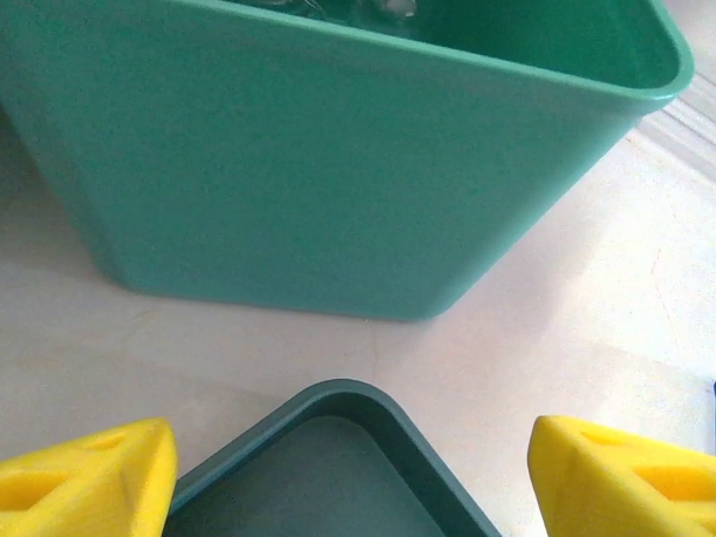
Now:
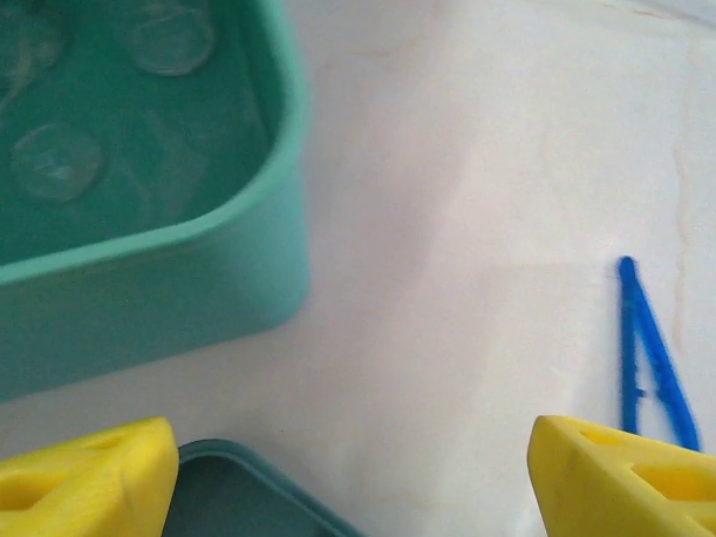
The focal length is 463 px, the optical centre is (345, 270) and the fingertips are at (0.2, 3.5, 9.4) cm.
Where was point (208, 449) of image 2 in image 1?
[352, 385]
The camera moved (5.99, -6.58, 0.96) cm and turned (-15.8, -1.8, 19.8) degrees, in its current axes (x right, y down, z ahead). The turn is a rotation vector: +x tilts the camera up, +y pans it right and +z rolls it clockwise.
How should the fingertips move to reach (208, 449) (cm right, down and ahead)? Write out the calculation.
Match in image 1: (352, 385)
Lens distortion: small
With the camera's turn undone = (352, 385) rotated by (15.8, 1.8, -19.8) degrees = (382, 246)
Shift in y = 246 − 449 = -203 px
Pixels from centre = 246 − 270 = -24 px
Depth = (focal length × move down − pixels from centre × move ahead) / shift = (463 × (-6.58) − (-24) × 0.96) / (-203) = (-3046.54 − (-23.04)) / (-203) = -3023.5 / (-203) = 14.9 cm
Right of the camera = (x − centre x) × depth / focal length = (208 − 345) × 14.9 / 463 = -4.4 cm
Down from the camera = (y − centre y) × depth / focal length = (449 − 270) × 14.9 / 463 = 5.8 cm
From the fingertips = (right, down, depth) − fingertips = (-4.4, 5.8, 14.9) − (0.2, 3.5, 9.4) = (-4.6, 2.3, 5.5) cm
Between the fingers? no
